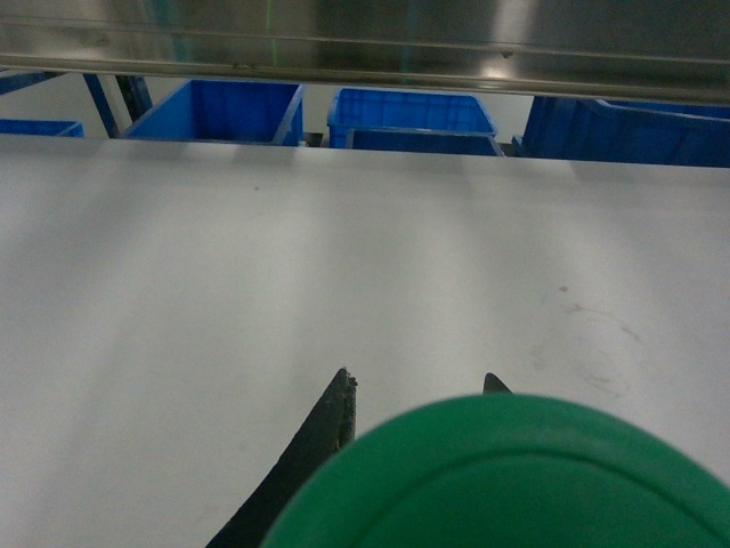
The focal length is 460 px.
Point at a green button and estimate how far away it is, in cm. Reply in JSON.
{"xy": [502, 481], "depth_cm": 5.7}
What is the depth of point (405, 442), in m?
0.062
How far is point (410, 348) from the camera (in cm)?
28.8
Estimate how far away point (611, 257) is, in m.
0.356
